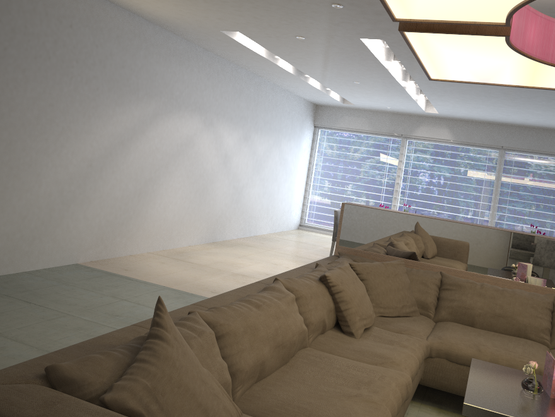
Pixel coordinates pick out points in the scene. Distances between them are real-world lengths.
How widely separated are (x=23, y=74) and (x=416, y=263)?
3.38 m

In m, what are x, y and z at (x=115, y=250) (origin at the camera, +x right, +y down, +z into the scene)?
(-1.70, 0.43, 5.93)

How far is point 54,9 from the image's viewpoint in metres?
4.55

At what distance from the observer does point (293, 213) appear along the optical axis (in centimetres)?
1081

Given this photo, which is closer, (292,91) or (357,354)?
(357,354)

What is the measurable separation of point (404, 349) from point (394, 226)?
1306 mm

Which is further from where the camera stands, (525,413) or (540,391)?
(540,391)

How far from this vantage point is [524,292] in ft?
11.7

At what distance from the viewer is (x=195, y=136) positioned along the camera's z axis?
6.99 m

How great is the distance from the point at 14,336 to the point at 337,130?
8434 mm

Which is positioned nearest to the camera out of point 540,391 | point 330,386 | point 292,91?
point 330,386

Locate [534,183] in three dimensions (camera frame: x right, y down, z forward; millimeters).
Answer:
(4501, -438, 9727)

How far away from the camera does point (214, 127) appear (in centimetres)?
738

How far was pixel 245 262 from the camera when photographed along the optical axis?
6.76m

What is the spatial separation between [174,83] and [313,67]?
1.80m

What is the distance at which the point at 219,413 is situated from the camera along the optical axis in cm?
159

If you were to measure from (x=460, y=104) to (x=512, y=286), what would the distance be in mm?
5017

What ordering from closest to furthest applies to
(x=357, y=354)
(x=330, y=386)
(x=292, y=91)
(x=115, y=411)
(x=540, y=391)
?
(x=115, y=411) < (x=330, y=386) < (x=540, y=391) < (x=357, y=354) < (x=292, y=91)

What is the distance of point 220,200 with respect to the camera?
7911mm

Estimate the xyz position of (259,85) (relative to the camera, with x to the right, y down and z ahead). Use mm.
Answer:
(-276, -1882, 8436)

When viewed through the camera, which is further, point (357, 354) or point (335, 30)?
point (335, 30)

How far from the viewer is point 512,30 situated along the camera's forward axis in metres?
2.38

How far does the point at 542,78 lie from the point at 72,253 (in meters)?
4.26
